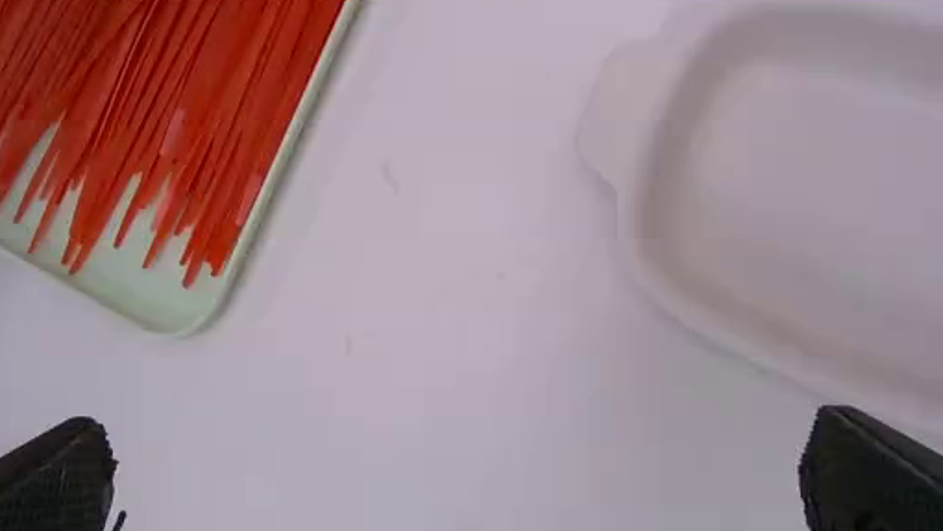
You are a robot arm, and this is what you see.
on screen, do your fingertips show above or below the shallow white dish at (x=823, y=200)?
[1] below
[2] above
[1]
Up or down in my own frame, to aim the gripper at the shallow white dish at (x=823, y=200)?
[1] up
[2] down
[2]
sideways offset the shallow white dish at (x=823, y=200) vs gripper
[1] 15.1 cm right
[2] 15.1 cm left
[1]
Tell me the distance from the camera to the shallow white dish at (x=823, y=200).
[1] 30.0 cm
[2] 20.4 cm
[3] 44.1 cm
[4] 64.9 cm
[1]
